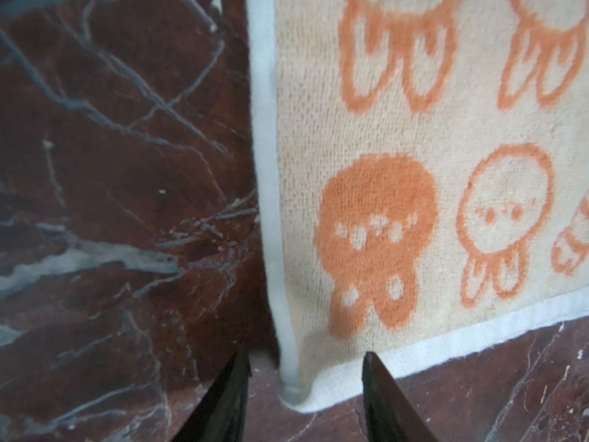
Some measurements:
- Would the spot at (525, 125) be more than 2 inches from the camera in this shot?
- yes
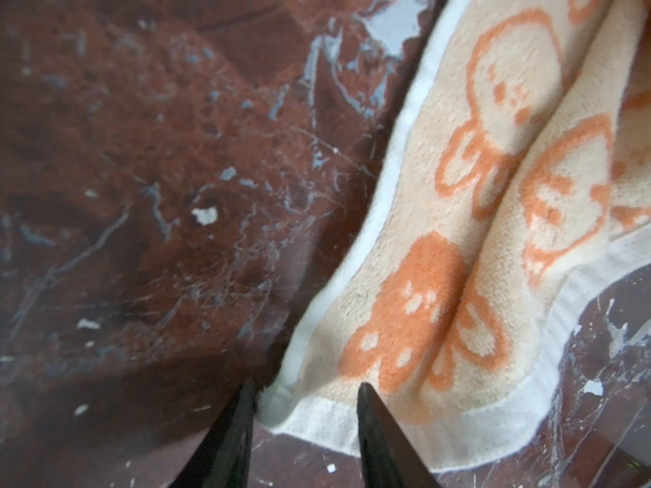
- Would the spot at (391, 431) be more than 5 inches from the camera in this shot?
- no
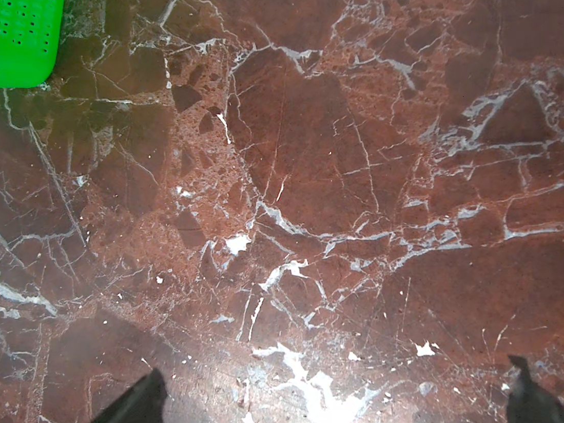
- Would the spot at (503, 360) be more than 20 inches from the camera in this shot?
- no
